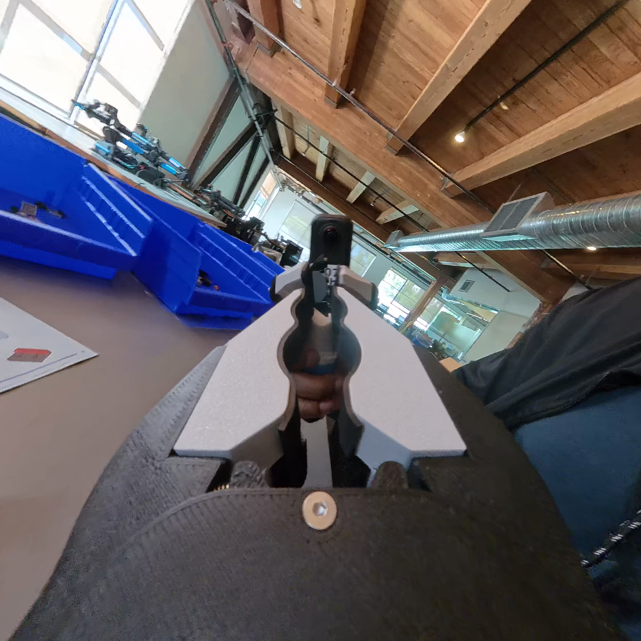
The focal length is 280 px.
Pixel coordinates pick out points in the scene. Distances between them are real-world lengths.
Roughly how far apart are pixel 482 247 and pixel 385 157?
213.9 cm

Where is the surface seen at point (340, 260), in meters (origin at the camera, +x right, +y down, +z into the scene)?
(0.020, -0.063, 0.298)

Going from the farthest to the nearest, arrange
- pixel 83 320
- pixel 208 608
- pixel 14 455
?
pixel 83 320, pixel 14 455, pixel 208 608

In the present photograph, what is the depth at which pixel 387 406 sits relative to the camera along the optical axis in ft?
0.243

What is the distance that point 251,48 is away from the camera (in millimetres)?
4338

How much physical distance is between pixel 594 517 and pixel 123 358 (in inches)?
15.84

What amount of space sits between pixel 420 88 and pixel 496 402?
4440mm

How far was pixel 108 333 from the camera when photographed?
29.4 cm

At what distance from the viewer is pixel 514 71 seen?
8.735ft

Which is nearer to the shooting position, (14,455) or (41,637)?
(41,637)

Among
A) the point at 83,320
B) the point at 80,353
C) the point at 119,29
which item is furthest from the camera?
the point at 119,29

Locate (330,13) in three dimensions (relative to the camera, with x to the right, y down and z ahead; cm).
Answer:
(11.6, -358.1, 329.7)

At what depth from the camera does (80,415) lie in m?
0.199

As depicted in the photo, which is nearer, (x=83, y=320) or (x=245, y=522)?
(x=245, y=522)

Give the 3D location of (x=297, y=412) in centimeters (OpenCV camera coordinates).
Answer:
(-1.5, 6.2, 18.9)

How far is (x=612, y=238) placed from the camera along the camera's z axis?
237.3 cm

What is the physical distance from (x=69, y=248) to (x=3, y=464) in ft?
0.868

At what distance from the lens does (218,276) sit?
24.54 inches

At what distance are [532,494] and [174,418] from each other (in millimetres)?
81

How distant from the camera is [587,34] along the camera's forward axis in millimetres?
2084

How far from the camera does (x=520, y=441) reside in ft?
0.869

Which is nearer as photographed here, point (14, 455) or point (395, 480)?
point (395, 480)

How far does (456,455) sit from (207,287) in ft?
2.004
